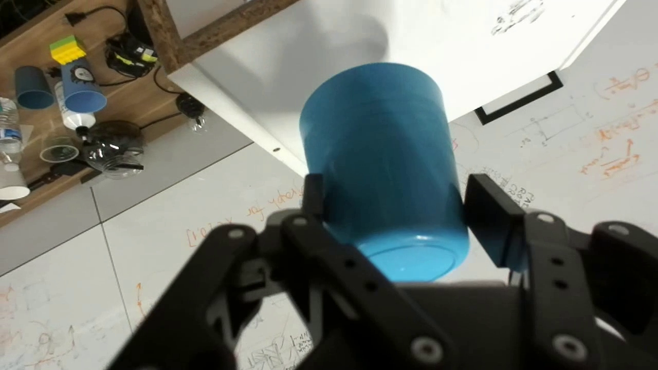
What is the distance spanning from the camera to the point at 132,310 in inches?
54.22

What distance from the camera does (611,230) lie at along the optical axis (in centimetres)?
11.5

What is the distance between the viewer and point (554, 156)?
3.847 feet

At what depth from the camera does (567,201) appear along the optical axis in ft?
3.763

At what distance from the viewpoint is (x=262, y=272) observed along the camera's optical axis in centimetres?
11.4

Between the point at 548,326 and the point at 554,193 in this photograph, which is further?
the point at 554,193

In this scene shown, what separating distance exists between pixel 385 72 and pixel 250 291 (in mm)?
113

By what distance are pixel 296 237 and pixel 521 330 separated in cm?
5.9

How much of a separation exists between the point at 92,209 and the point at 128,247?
0.223 meters

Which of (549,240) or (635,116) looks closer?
(549,240)

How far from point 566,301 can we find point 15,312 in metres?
1.978

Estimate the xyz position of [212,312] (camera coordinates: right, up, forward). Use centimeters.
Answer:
(-2.8, -3.0, 8.9)

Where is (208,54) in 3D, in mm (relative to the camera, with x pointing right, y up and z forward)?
(-60, 65, 187)

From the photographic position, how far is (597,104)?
115.5 cm

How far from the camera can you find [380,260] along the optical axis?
0.144 metres

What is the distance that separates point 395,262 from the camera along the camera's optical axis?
0.480ft

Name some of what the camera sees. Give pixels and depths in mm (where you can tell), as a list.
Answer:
- cabinet (437, 46)
- cup (383, 149): 153 mm
